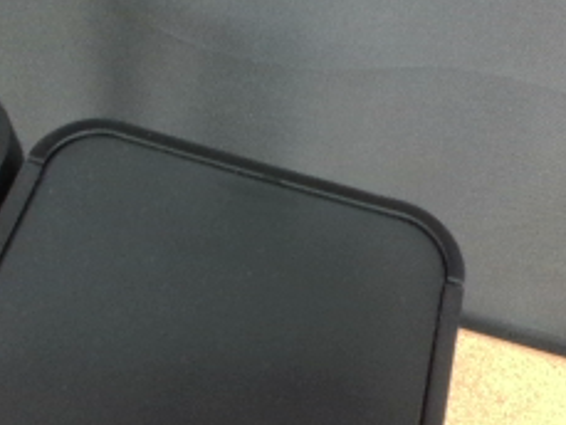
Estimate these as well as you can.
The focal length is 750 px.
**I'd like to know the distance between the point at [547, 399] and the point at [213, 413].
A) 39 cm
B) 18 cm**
A) 39 cm

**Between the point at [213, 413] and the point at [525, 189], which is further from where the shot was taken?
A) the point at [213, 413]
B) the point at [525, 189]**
B) the point at [525, 189]

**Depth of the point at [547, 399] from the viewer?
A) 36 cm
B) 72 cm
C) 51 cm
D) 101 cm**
C) 51 cm

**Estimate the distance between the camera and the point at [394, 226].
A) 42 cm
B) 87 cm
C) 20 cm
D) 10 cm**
C) 20 cm

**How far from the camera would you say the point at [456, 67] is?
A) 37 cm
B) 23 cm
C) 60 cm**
A) 37 cm

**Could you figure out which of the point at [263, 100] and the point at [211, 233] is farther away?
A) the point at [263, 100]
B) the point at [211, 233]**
A) the point at [263, 100]

